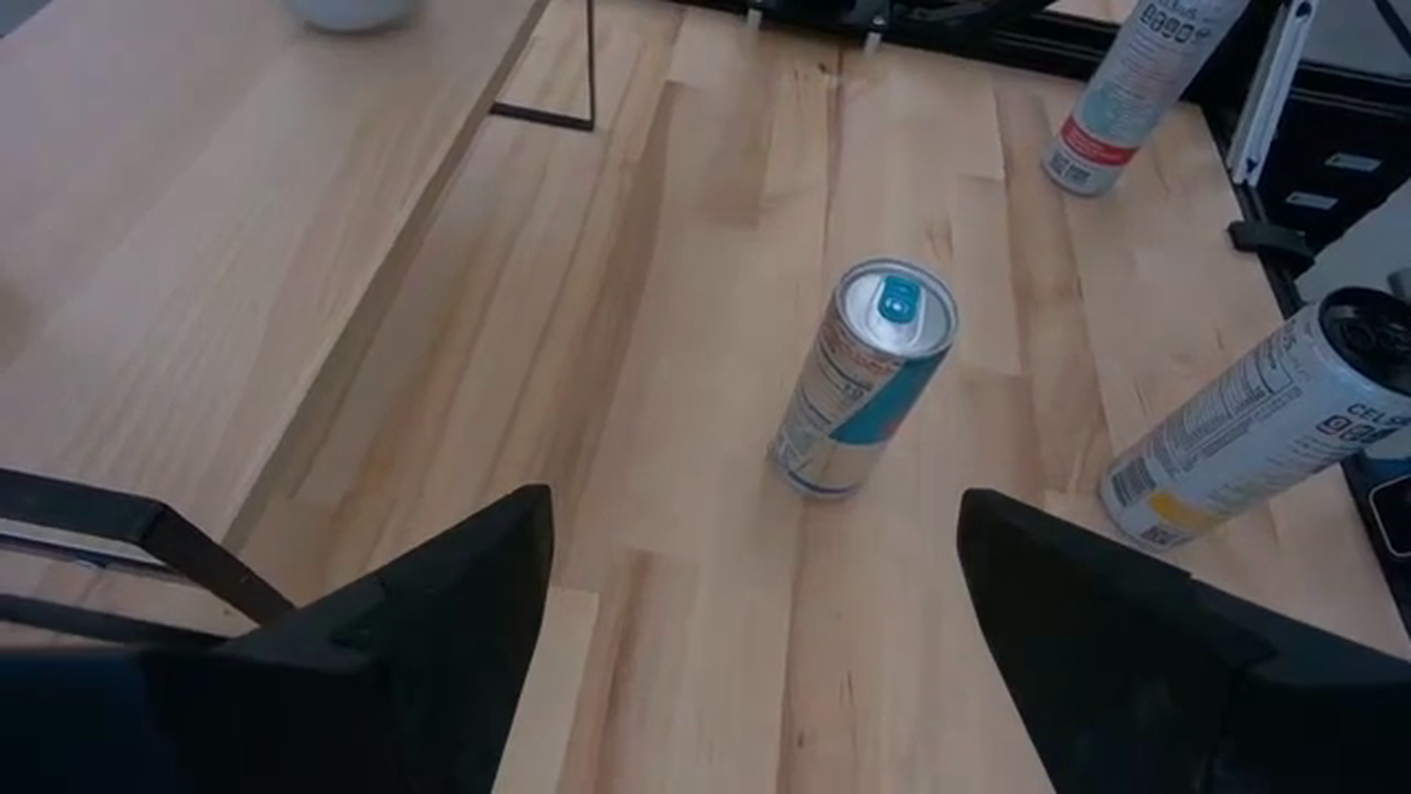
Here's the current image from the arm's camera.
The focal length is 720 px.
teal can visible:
yes
